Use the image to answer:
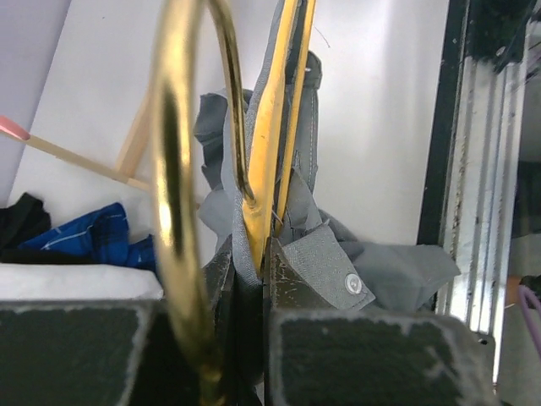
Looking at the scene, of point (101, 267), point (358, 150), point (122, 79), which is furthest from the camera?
point (122, 79)

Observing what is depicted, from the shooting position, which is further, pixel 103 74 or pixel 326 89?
pixel 103 74

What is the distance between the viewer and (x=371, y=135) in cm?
52.5

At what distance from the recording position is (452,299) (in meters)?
0.469

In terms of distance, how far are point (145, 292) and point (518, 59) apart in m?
0.662

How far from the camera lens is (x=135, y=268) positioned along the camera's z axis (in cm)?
49.5

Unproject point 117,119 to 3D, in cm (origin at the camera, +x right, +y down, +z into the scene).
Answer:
(-27.2, -15.4, 59.1)

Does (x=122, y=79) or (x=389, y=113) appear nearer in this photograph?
(x=389, y=113)

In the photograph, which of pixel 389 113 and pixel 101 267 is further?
pixel 389 113

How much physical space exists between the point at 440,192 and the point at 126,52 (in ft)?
1.978

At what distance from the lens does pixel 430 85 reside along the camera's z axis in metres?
0.526

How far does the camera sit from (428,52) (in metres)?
0.536

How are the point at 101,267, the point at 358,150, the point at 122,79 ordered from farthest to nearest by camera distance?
the point at 122,79, the point at 358,150, the point at 101,267

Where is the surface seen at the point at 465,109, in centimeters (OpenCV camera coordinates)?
(30.5, -14.9, 51.0)

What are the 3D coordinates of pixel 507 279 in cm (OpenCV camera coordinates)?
(34.1, 10.6, 46.9)

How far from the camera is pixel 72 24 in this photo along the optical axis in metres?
0.641

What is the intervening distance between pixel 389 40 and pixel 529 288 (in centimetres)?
75.6

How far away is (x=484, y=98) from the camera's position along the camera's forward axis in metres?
0.508

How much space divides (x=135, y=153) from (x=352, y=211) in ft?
1.208

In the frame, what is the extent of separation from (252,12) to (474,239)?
0.528 metres

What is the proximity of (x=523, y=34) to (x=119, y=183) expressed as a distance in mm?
695

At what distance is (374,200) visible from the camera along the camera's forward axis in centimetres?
50.8

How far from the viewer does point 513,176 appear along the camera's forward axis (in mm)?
483
